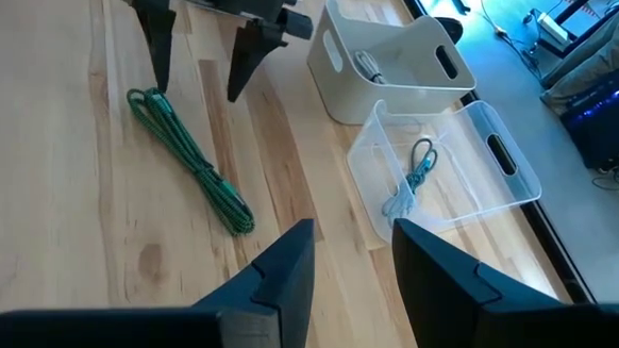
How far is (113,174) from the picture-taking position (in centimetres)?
29.9

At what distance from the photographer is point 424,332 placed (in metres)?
0.079

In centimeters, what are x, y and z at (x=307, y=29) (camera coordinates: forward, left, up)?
(33.2, 0.1, 13.9)

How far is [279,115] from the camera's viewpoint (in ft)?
1.309

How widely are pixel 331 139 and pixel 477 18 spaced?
3.065 metres

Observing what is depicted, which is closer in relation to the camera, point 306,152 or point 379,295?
point 379,295

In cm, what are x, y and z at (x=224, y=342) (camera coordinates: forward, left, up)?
(3.6, 0.9, -1.8)

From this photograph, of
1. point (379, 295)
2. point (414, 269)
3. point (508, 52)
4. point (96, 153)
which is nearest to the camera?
point (414, 269)

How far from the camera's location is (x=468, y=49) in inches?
98.61

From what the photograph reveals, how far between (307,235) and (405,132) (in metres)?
0.402

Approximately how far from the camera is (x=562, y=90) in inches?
97.51

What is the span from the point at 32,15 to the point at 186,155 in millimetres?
209

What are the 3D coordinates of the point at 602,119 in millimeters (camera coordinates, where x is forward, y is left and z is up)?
(2280, -2029, 375)

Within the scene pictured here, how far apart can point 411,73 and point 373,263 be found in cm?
32.1

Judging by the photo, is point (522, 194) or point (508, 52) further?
point (508, 52)

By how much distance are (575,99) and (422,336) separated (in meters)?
3.144

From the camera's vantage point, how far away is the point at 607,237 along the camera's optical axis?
2027 mm

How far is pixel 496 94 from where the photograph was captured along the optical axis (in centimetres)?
234.7

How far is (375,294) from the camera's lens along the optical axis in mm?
334

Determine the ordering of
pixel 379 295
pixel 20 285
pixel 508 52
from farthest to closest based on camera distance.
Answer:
pixel 508 52, pixel 379 295, pixel 20 285

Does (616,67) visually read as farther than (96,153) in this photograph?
Yes

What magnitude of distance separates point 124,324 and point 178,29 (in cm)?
43.4

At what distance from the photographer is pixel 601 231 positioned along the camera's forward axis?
203.4 cm
